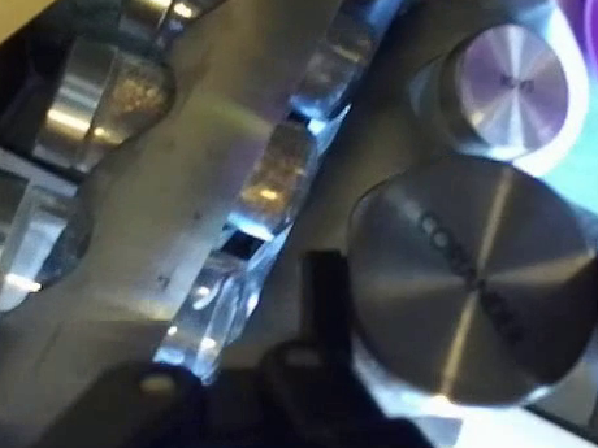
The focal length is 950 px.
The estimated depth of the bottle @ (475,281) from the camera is 15.4 centimetres.
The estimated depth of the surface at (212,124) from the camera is 30.6 centimetres.
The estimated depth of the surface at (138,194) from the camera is 29.4 centimetres.
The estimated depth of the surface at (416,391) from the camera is 14.7 centimetres.
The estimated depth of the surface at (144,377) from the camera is 11.8 centimetres.
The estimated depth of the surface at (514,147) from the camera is 31.6 centimetres.
